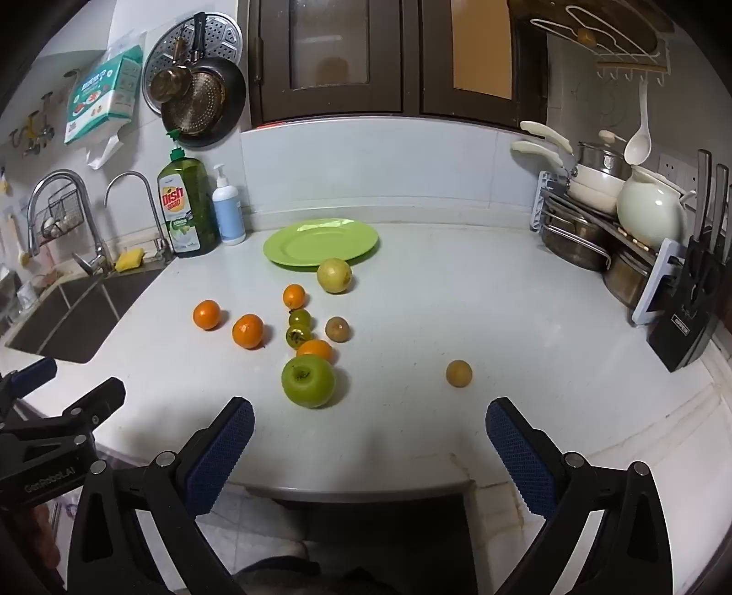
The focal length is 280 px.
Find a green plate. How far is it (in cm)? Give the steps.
Location: (306, 242)
Edge pixels: (263, 252), (376, 231)
Span in pixels = √((376 − 263)² + (252 − 231)²) = 115 px
True span ≈ 22.1 cm
Distance from the camera = focal length × true span / span in pixels = 280 × 22.1 / 115 = 53.8 cm
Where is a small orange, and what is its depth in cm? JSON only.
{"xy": [247, 331], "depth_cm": 29.9}
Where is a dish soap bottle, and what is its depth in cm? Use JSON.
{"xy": [184, 191], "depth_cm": 44.6}
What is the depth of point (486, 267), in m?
0.47
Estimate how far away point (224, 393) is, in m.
0.27
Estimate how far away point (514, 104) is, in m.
0.50
